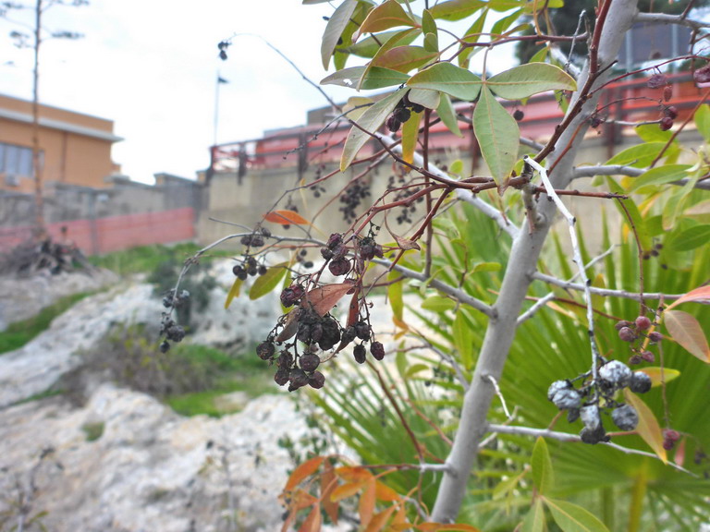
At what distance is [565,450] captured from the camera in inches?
43.6

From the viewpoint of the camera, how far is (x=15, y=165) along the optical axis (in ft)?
42.8

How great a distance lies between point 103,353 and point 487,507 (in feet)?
13.3

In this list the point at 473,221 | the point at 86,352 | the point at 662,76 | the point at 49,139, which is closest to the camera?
the point at 662,76

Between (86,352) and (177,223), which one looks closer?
(86,352)

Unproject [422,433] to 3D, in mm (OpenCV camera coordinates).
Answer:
(208, 513, 1541)

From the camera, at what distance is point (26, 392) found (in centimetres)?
423

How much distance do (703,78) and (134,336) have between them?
15.9ft

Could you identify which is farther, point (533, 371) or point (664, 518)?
point (664, 518)

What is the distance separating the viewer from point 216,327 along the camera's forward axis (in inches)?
216

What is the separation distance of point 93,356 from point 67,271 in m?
2.19

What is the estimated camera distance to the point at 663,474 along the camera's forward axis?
1.12m

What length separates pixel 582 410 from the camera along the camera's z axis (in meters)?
0.37

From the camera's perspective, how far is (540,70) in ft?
1.43

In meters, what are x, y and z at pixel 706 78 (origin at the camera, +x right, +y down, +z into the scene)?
(0.38, -0.20, 0.54)

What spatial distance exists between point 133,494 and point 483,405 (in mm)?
2524

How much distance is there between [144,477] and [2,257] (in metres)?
5.63

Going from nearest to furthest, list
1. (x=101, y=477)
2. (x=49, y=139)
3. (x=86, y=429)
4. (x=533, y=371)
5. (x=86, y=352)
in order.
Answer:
1. (x=533, y=371)
2. (x=101, y=477)
3. (x=86, y=429)
4. (x=86, y=352)
5. (x=49, y=139)

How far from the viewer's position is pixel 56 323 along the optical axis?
19.1 feet

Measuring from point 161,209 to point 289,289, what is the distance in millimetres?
10710

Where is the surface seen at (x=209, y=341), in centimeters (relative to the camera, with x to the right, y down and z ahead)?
(-153, 79, 529)

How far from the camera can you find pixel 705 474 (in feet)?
3.32

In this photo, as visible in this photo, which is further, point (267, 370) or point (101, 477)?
point (267, 370)
